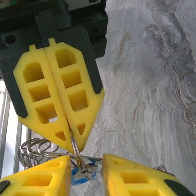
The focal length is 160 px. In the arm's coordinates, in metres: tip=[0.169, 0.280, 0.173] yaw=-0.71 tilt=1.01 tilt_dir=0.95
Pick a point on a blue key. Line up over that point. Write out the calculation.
Blue key: at (83, 176)
Spot straight below the gripper: (89, 166)
Gap right in the image ≈ -0.006 m
Gap up in the image ≈ -0.004 m
Image right, in the arm's axes = (cos(yaw), sin(yaw)) = (cos(-0.71), sin(-0.71)) = (0.758, -0.652)
Image up, in the arm's axes = (-sin(yaw), cos(yaw)) = (0.652, 0.758)
Move = gap right × image right + gap up × image up = -0.006 × (0.758, -0.652) + (-0.004) × (0.652, 0.758) = (-0.007, 0.001) m
Goal = tip + move = (0.169, 0.280) + (-0.007, 0.001) = (0.162, 0.281) m
Length of the move = √((-0.007)² + 0.001²) = 0.007 m
Lined up before moving (within 0.02 m)? 0.007 < 0.02, so yes
